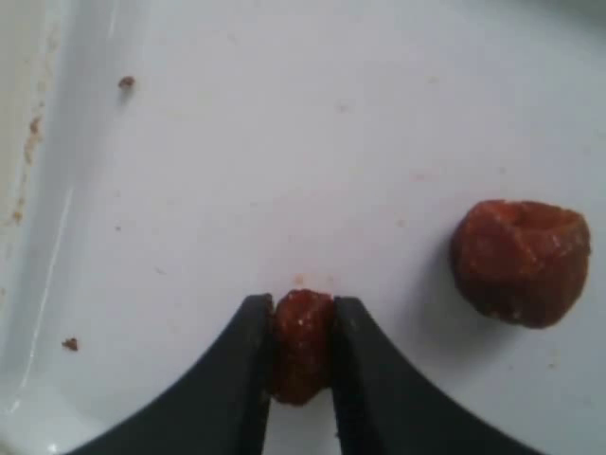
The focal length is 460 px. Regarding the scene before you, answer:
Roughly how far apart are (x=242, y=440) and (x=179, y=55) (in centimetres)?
8.9

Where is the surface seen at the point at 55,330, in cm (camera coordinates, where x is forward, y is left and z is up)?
(14.2, 7.4, -3.7)

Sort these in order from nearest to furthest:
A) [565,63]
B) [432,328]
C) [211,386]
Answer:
[211,386] < [565,63] < [432,328]

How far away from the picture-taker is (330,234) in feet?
0.398

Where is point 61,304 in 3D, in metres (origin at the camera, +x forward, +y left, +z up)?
(0.139, 0.071, -0.029)

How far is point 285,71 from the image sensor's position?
0.113 meters

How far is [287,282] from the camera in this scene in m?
0.126

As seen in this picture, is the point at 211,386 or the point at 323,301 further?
the point at 323,301

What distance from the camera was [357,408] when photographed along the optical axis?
70 millimetres

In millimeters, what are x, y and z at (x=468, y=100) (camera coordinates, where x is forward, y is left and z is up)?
(108, -39, 24)

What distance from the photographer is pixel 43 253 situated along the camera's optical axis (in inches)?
5.18

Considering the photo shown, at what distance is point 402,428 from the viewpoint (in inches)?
2.53

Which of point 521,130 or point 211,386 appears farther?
point 521,130

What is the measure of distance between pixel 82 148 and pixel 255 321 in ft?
0.219

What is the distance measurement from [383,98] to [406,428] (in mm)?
73

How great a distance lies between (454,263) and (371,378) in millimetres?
40

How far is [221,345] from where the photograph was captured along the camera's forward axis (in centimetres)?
9.0

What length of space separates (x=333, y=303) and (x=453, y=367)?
0.040m

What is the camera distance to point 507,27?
0.339ft

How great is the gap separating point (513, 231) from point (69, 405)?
0.140m

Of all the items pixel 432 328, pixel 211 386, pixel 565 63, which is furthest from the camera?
pixel 432 328

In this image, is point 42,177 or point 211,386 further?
point 42,177

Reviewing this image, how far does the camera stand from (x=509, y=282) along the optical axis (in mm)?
94
